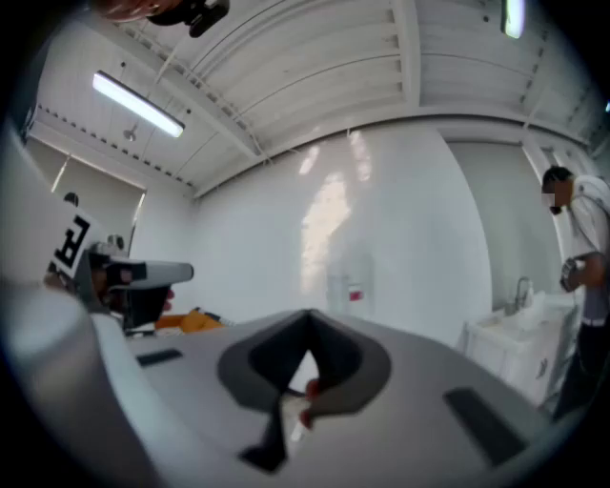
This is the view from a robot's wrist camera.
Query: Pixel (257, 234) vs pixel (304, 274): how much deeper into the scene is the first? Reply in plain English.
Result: Roughly 0.36 m farther from the camera.
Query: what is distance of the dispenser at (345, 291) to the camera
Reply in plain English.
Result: Roughly 0.81 m from the viewpoint.
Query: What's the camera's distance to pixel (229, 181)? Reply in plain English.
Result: Maybe 2.24 m.
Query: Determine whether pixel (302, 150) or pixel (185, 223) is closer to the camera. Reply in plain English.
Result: The closer one is pixel (302, 150).
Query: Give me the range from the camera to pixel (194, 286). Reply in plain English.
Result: Looks like 2.04 m.
